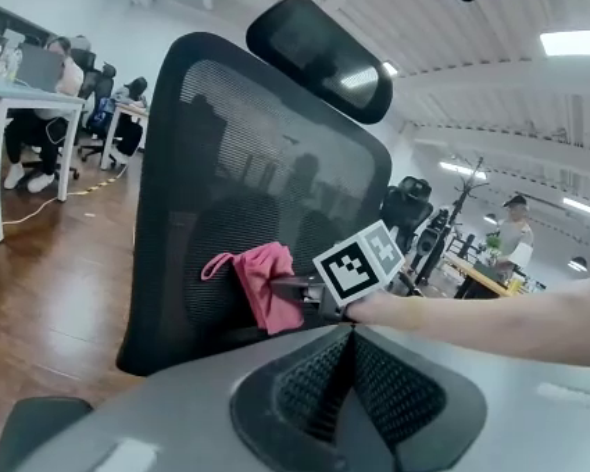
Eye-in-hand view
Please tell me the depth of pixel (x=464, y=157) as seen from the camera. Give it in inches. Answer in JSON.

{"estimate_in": 136.7}

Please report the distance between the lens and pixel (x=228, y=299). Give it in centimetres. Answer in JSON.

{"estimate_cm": 32.7}

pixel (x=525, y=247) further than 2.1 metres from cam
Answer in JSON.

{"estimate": false}

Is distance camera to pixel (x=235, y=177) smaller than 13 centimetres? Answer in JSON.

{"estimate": false}

